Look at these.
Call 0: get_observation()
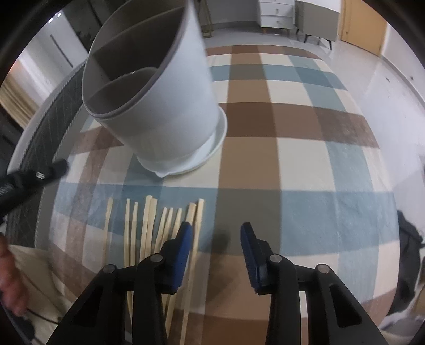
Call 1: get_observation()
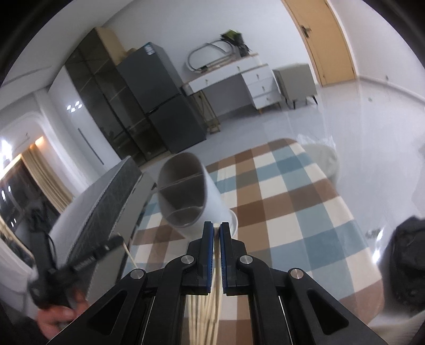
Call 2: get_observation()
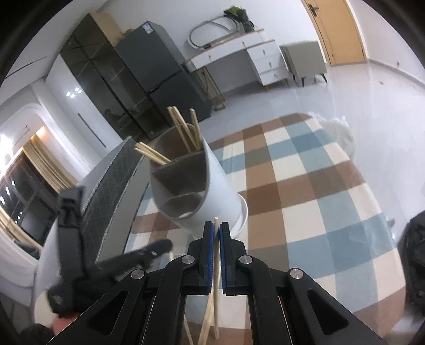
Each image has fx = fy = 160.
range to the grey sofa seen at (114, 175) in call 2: 877 mm
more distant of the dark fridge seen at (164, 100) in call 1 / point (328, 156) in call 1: The dark fridge seen at (164, 100) in call 1
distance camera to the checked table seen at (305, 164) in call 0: 157 mm
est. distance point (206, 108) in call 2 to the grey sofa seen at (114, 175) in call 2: 1277 mm
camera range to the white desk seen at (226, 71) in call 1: 1460 mm
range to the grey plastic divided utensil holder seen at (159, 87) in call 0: 80 mm
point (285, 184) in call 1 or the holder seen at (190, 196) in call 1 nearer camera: The holder seen at (190, 196) in call 1
